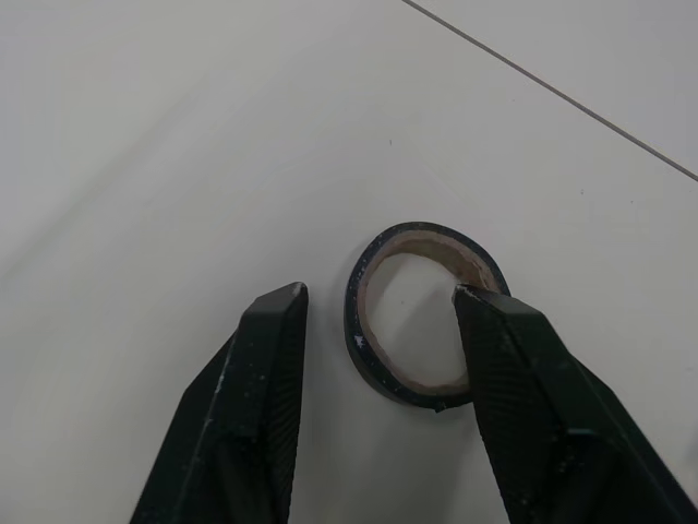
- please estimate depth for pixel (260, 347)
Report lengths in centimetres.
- 6.9 cm
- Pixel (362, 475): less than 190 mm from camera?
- yes
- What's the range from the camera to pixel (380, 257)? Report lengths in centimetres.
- 10.4 cm
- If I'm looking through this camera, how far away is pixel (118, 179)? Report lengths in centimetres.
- 11.3 cm
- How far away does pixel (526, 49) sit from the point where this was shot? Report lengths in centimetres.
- 15.4 cm
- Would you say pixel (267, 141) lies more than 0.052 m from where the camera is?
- yes
